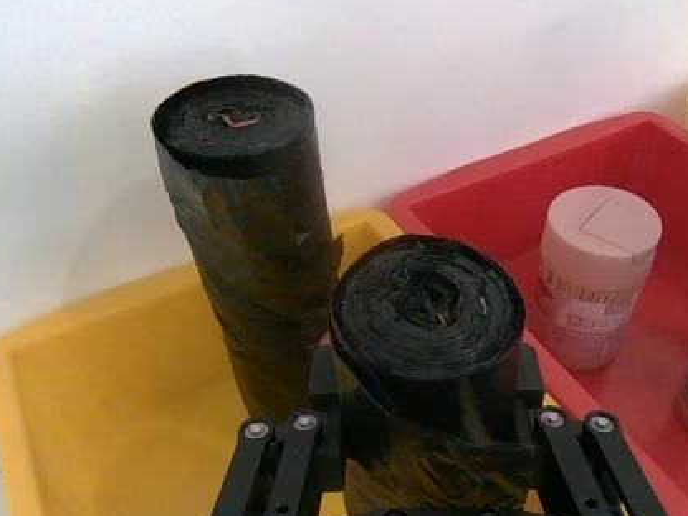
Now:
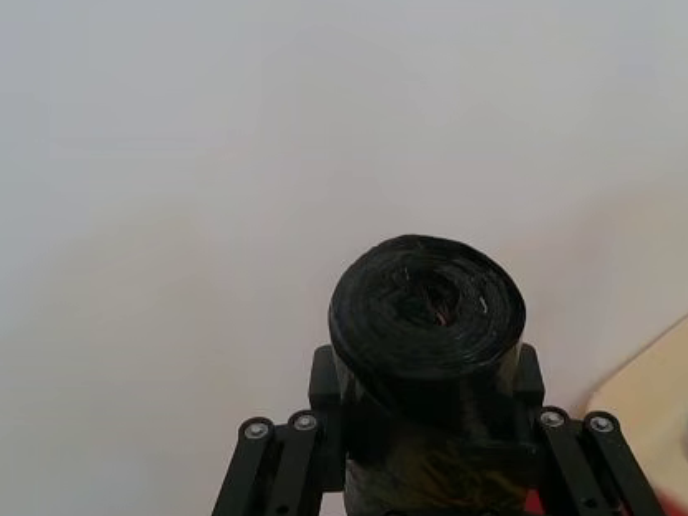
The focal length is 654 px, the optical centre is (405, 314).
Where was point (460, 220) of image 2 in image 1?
out of view
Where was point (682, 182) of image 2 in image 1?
out of view
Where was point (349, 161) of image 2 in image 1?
out of view
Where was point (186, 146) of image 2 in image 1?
out of view
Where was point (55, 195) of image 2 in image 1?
out of view
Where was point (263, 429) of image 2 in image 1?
on the gripper
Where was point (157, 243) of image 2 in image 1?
out of view
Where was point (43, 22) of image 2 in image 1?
out of view
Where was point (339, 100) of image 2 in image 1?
out of view
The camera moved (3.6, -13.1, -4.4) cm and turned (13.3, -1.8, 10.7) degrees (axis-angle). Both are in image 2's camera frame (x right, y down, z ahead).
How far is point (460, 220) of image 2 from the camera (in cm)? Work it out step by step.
Same point in image 1: out of view, so can't triangulate
Estimated depth ≈ 34.8 cm
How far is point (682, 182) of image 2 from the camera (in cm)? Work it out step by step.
Same point in image 1: out of view, so can't triangulate
Estimated depth ≈ 47.0 cm
